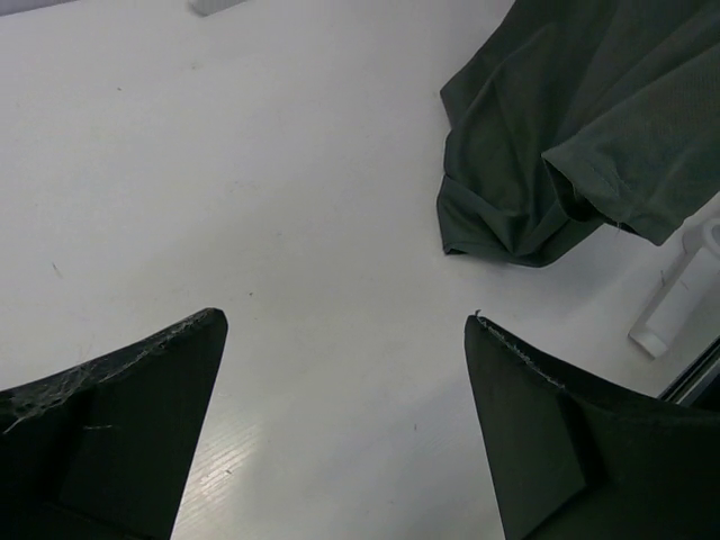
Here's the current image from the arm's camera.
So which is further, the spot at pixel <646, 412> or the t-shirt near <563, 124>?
the t-shirt near <563, 124>

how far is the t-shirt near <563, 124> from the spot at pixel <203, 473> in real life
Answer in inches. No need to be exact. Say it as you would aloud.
sixteen inches

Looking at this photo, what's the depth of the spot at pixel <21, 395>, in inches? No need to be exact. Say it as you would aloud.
three inches

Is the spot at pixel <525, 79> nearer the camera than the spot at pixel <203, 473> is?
no

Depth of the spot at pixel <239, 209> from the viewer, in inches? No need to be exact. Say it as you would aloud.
sixteen inches

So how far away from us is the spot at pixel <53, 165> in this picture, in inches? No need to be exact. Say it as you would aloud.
sixteen inches

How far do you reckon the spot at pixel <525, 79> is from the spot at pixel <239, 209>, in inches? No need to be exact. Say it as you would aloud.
eleven inches

